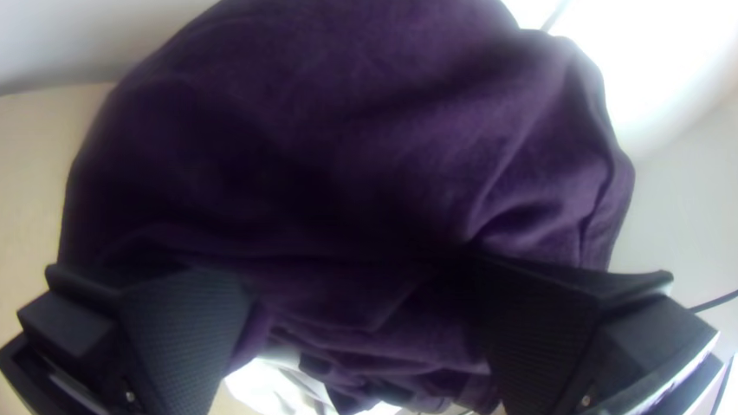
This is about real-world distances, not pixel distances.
The straight-line distance between pixel (568, 341) and pixel (295, 397) is 203 mm.
Looking through the camera, pixel (219, 350) is about 76 mm away.
Looking through the camera, pixel (568, 341) is about 48 mm away.
Of the two, pixel (295, 397) and pixel (191, 302), the farther is pixel (295, 397).
Pixel (256, 369) lies at roughly 185 mm from the camera.
Pixel (578, 21) lies at roughly 337 mm from the camera.
The estimated depth of pixel (511, 346) from the camera is 69 mm.
